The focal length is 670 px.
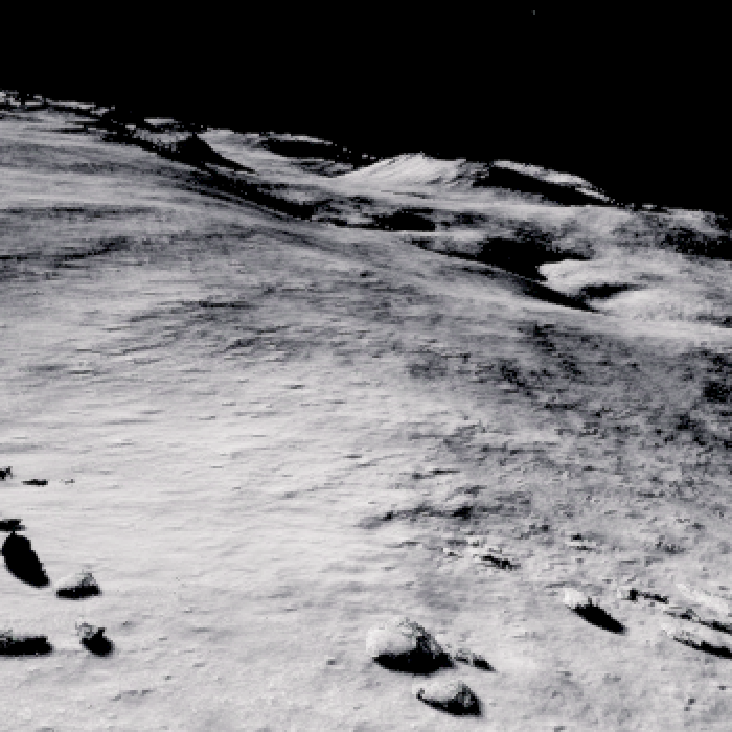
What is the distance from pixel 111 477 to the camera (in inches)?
844

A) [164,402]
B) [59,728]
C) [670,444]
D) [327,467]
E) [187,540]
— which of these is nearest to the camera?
[59,728]

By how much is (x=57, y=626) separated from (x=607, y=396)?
47077 millimetres

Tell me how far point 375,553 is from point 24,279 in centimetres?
4538

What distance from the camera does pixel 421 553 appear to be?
65.1 ft

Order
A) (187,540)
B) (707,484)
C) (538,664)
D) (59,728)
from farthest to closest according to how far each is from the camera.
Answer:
(707,484), (187,540), (538,664), (59,728)

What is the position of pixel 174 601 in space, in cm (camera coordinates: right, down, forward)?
(-373, 440, 1323)

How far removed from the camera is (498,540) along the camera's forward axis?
889 inches

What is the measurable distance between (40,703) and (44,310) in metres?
42.7

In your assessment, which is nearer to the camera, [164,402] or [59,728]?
[59,728]

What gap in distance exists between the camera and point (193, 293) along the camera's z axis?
184 ft

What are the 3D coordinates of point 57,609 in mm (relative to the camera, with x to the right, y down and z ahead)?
(-5413, 4193, 11754)

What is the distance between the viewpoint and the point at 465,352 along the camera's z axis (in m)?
54.7

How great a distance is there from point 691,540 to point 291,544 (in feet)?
54.0

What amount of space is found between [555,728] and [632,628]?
6374 mm

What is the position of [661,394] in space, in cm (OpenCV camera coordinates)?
(2201, 155, 5697)

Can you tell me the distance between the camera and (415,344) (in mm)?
53788

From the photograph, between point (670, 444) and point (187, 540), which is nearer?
point (187, 540)

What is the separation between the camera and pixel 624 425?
1858 inches

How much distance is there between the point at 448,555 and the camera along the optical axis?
2008 centimetres

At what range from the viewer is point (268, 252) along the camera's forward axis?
77421 mm

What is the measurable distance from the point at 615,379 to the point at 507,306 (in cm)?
2276

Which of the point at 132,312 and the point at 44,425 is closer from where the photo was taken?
the point at 44,425
